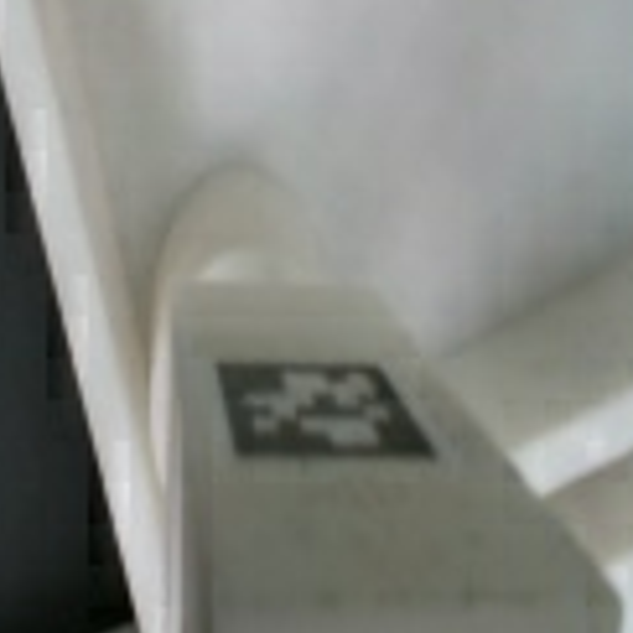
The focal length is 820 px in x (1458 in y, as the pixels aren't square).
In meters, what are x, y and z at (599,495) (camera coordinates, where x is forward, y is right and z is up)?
(0.159, 0.052, -0.019)

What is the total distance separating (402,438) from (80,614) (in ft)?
0.37

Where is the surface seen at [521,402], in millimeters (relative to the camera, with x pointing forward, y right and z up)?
(154, 37, -9)

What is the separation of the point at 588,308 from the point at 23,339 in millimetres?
110

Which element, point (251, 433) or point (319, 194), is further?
point (319, 194)

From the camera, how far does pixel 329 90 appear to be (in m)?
0.15

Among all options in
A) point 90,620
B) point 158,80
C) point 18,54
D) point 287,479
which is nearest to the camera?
point 287,479

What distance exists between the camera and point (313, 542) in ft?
0.21

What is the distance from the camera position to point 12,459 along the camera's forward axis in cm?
16.3

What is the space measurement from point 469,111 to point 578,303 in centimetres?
3.2

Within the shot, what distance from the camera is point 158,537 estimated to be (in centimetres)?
13.6

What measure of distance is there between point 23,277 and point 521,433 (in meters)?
0.09

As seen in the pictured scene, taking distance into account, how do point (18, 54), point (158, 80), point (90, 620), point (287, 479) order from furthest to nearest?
point (90, 620) → point (158, 80) → point (18, 54) → point (287, 479)

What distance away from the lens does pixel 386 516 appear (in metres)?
0.07

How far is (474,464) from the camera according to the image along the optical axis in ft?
0.26

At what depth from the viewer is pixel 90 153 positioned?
0.14 m

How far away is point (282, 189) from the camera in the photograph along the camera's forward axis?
0.507 feet

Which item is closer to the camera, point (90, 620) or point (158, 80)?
point (158, 80)

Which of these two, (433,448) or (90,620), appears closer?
(433,448)

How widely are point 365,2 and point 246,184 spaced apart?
28 mm

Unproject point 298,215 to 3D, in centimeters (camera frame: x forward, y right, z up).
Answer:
(15.3, -0.3, 1.1)

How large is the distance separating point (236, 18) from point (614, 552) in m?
0.09

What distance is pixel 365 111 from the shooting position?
155 mm
